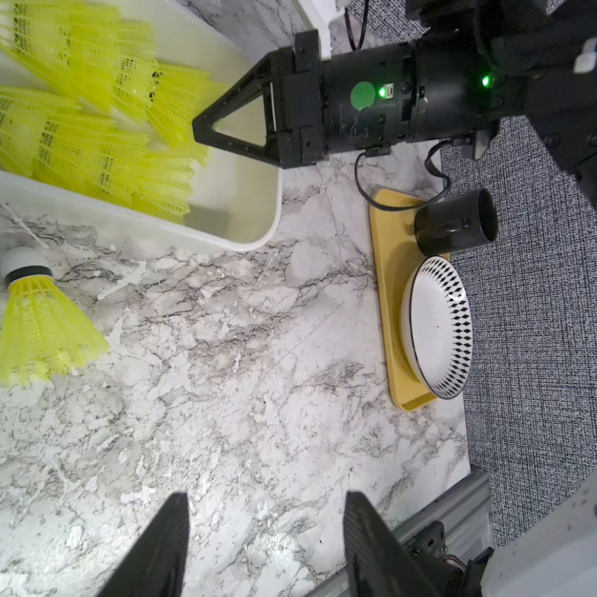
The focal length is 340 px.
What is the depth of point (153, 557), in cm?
6.9
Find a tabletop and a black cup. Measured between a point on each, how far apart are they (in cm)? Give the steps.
Tabletop: pixel (237, 398), depth: about 33.0 cm
Black cup: pixel (451, 226), depth: about 52.2 cm
Offset in the image plane: about 37.1 cm
Depth offset = 52.2 - 33.0 = 19.2 cm
Straight-line distance = sqrt(offset in the image plane^2 + depth offset^2) = sqrt(37.1^2 + 19.2^2) = 41.8 cm
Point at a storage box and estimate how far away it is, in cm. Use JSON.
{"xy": [234, 204], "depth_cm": 33.6}
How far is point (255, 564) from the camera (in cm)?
32.5
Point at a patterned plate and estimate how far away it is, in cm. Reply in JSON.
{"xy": [435, 324], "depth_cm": 56.1}
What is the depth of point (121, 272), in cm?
27.2
